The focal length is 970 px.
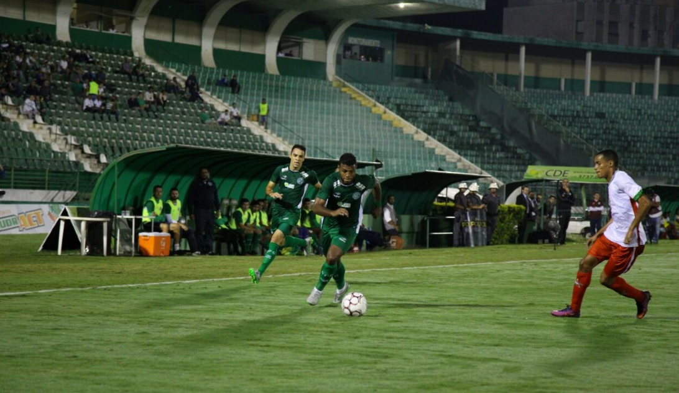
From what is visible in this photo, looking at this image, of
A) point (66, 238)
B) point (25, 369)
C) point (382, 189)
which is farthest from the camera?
point (382, 189)

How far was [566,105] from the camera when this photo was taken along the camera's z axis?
58.5 metres

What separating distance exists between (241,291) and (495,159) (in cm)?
3608

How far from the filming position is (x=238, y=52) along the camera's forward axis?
5106cm

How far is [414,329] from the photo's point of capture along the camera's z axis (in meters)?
9.70

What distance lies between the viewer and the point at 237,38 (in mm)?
51031

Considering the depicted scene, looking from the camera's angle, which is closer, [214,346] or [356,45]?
[214,346]

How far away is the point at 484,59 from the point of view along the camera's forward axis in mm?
62875

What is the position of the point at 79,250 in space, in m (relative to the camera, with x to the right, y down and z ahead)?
(-5.88, 1.21, 21.91)

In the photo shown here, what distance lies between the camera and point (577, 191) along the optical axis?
125 ft

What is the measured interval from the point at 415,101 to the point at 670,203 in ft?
52.4

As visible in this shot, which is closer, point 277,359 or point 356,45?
point 277,359

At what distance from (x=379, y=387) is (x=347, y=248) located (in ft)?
16.2

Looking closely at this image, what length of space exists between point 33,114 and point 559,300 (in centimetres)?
2530

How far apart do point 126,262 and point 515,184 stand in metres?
19.1

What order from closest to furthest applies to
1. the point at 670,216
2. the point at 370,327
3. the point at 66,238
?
the point at 370,327
the point at 66,238
the point at 670,216

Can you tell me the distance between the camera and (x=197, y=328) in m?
9.48

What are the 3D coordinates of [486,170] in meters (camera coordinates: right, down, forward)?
(7.10, -1.23, 46.84)

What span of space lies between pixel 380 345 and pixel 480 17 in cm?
5993

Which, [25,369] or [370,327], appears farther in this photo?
[370,327]

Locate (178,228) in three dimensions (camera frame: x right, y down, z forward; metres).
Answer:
(-3.67, 0.74, 22.16)

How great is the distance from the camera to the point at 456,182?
96.2 feet

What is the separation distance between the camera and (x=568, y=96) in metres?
61.0
